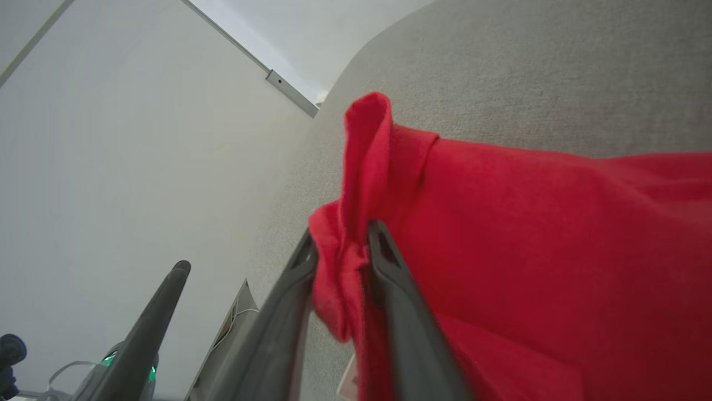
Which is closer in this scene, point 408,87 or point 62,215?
point 408,87

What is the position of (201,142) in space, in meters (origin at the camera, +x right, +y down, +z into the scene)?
(-0.407, -0.149, 0.716)

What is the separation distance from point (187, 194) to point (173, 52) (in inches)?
14.07

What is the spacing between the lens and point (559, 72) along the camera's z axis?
15.9 centimetres

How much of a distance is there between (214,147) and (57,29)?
0.402 metres

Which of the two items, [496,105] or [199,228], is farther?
[199,228]

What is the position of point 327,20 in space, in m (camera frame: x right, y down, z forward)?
(-0.065, -0.410, 0.626)

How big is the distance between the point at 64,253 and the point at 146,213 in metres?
0.191

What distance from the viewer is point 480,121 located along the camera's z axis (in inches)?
7.15

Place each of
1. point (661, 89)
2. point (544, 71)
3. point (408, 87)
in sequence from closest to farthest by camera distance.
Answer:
point (661, 89) < point (544, 71) < point (408, 87)

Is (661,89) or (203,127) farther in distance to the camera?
(203,127)

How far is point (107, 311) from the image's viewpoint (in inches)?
25.18

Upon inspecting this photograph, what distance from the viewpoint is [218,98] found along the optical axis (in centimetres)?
73.1

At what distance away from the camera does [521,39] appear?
195 mm

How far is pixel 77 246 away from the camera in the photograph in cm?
60.9

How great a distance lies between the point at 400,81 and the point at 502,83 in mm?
123

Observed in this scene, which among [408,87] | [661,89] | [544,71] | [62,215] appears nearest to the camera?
[661,89]

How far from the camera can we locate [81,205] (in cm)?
60.7

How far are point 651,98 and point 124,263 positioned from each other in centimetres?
89.8

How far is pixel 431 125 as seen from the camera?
21.3 centimetres

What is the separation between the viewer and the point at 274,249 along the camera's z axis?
326 mm

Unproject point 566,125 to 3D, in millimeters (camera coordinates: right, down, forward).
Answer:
(110, -38, 140)

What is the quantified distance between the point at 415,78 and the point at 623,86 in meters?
0.169
